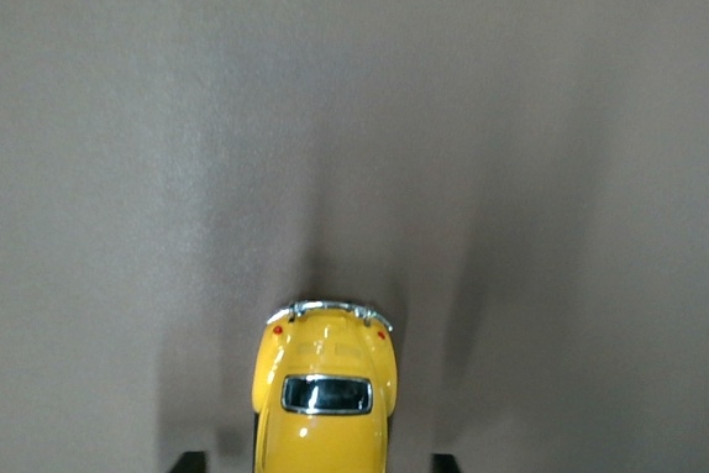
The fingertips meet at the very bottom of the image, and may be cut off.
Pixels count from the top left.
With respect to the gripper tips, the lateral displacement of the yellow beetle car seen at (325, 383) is 0.4 cm to the right.
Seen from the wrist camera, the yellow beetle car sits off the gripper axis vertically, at 3.9 cm up.
